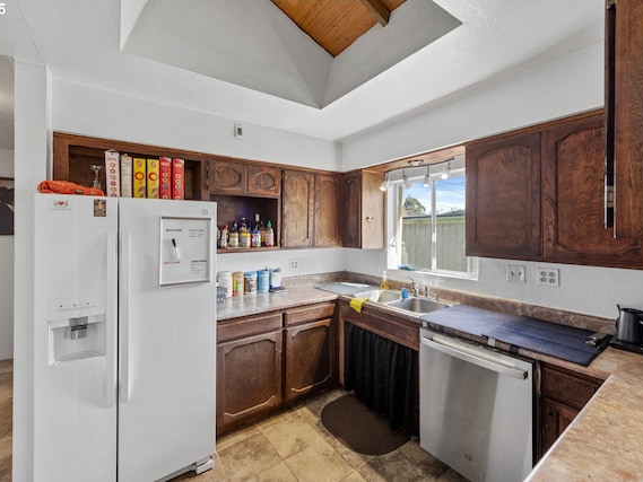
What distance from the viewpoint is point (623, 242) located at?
1.42 meters

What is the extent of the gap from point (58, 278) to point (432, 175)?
2659 mm

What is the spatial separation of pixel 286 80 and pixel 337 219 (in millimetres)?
1445

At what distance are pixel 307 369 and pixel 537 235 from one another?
188cm

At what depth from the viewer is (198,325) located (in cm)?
175

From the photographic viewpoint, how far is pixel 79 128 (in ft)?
6.09

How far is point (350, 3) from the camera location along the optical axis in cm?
174

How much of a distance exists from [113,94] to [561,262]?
2945 mm

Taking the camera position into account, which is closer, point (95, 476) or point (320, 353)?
point (95, 476)

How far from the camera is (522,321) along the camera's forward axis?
1.83 metres

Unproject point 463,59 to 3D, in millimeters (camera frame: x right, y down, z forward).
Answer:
(763, -979, 1605)

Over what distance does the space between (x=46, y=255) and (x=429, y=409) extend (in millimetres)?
2245

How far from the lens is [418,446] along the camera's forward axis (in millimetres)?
1983

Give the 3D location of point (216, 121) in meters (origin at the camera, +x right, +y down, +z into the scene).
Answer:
(-0.85, -0.97, 2.37)

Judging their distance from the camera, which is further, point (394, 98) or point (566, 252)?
point (394, 98)

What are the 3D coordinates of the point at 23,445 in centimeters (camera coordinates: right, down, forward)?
(-157, 107, 151)

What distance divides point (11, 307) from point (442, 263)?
453cm

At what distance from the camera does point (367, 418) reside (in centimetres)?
226

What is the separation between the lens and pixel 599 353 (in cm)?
139

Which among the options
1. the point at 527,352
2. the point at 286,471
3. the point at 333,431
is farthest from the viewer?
the point at 333,431

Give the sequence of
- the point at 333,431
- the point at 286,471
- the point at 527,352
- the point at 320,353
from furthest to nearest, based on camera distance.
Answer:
the point at 320,353
the point at 333,431
the point at 286,471
the point at 527,352

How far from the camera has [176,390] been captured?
1677mm

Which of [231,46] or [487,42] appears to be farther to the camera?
[231,46]
